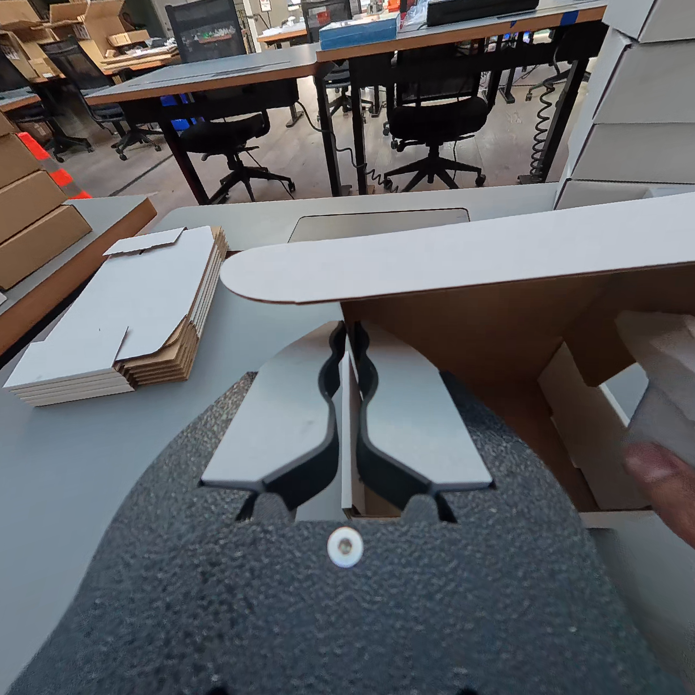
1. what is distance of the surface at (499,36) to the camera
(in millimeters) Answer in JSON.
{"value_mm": 1157}
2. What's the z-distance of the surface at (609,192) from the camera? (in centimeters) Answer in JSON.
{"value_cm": 32.1}
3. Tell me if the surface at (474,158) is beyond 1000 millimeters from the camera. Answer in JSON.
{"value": true}
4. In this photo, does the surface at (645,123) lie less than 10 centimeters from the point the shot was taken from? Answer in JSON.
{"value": false}
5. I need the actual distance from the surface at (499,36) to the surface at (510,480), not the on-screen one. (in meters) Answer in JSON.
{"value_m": 1.763}
